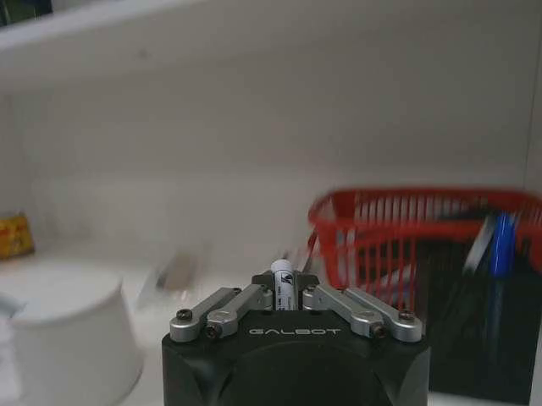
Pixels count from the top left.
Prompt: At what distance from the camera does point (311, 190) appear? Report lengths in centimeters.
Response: 55.1 centimeters

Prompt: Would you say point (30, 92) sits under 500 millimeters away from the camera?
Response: no

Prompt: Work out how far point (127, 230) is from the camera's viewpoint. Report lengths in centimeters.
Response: 71.6 centimeters

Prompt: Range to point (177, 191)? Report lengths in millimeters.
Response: 641 millimeters

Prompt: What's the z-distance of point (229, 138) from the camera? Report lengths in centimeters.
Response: 58.6 centimeters

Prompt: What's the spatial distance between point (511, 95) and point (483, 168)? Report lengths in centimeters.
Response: 9.9 centimeters

